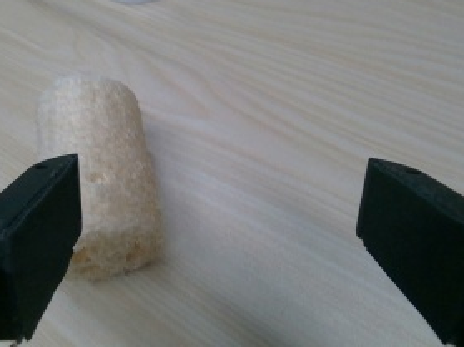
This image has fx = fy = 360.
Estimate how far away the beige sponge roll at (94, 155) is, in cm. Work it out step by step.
Real size ≈ 8.9 cm
Opposite edges: (76, 77), (121, 273)
Apparent size = √((121 - 76)² + (273 - 77)²) = 201 px
Depth = focal length · real size / apparent size = 360 · 8.9 / 201 = 15.9 cm
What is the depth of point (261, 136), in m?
0.20
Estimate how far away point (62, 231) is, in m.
0.08
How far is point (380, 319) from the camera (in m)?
0.15
